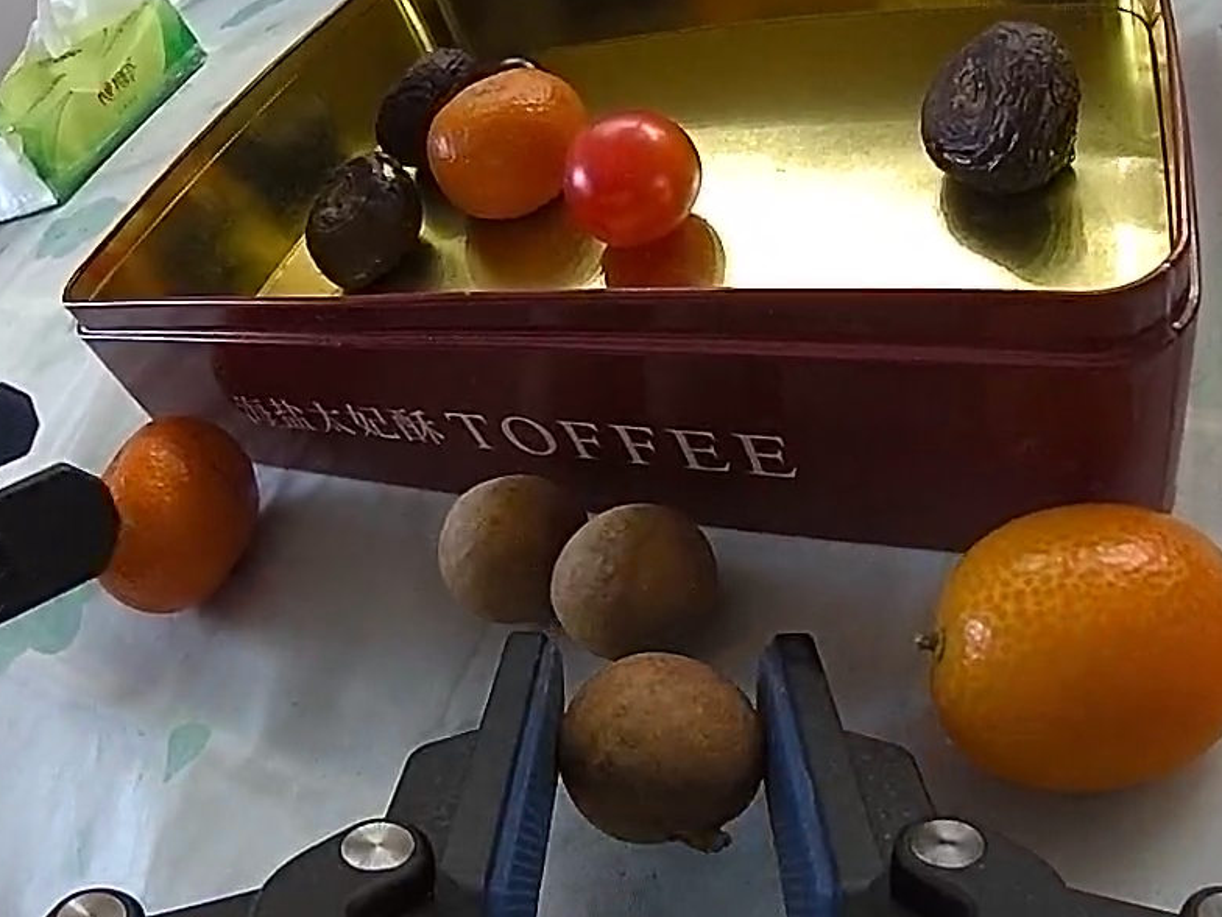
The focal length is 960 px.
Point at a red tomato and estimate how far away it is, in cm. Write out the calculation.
Pixel: (632, 170)
Edge pixels: (565, 179), (700, 179)
Span in pixels = 700 − 565 = 135 px
Actual span ≈ 3.0 cm
Distance = focal length × actual span ÷ span in pixels = 960 × 3.0 ÷ 135 = 21.3 cm
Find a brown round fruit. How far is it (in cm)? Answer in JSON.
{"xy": [658, 739], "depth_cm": 10.7}
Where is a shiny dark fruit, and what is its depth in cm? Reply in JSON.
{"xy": [1004, 100], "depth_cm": 17.2}
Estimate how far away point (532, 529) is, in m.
0.146
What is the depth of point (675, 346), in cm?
12.7
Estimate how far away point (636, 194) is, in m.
0.201
